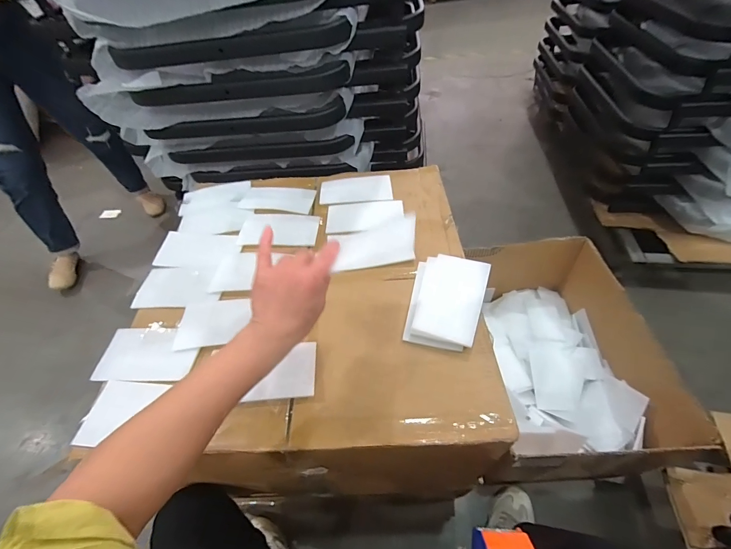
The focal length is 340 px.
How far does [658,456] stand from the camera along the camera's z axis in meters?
0.61

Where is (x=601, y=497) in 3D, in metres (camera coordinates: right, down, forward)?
(0.549, 0.518, 0.799)

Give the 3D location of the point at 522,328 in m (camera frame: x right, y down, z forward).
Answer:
(0.432, 0.148, 0.938)

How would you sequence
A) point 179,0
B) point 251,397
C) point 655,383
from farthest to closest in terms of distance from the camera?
point 655,383 > point 179,0 > point 251,397

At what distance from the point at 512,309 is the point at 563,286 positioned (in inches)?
7.86

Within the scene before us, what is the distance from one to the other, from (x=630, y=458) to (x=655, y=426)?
18.3 centimetres

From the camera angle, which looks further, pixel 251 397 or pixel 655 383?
pixel 655 383

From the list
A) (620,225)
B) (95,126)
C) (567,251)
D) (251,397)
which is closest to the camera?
(251,397)

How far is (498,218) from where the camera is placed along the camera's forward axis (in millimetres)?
1526

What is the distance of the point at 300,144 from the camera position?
0.93 metres

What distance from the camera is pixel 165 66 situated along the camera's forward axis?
29.93 inches

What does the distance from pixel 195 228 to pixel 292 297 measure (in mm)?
419

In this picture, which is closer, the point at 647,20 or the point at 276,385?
the point at 276,385

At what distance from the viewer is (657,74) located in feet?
3.93

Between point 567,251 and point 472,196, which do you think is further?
point 472,196

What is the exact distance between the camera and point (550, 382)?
2.825ft

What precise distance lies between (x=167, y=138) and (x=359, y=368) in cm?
83.3

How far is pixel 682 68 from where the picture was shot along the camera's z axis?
0.97 meters

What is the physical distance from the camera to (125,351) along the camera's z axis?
1.558ft

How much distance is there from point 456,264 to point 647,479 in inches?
30.14

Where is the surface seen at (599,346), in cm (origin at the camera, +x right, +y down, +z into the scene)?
(61.9, 18.9, 90.4)

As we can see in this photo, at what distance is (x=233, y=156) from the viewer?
966mm

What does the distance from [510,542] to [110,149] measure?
1.82 meters
